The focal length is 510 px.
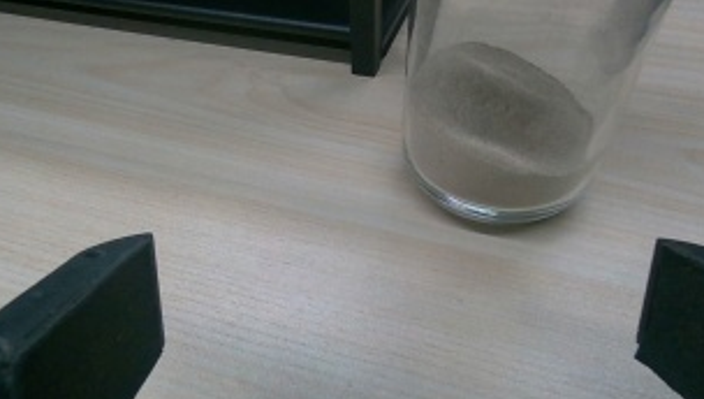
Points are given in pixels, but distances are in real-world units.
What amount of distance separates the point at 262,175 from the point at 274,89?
0.06 m

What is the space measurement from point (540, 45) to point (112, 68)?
0.708ft

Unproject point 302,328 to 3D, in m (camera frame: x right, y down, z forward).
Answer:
(-0.015, 0.040, 0.155)

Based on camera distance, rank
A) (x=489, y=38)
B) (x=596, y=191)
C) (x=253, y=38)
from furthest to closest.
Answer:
(x=253, y=38) > (x=596, y=191) > (x=489, y=38)

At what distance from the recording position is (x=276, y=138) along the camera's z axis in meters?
0.22

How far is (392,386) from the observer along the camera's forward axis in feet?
0.46

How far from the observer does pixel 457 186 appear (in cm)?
17.2

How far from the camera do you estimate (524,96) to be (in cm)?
14.0

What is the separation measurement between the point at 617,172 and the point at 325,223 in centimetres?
11.6

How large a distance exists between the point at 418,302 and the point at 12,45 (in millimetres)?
265

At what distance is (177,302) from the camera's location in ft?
0.53

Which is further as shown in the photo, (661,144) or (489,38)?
(661,144)

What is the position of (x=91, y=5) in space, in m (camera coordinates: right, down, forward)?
(-0.150, -0.111, 0.292)

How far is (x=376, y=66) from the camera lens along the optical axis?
245mm

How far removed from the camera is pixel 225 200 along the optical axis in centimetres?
19.3

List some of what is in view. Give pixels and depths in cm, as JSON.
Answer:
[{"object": "beige jar", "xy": [529, 80], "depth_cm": 13.6}]

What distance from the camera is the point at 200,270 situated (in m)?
0.17

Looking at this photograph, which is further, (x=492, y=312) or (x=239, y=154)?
(x=239, y=154)
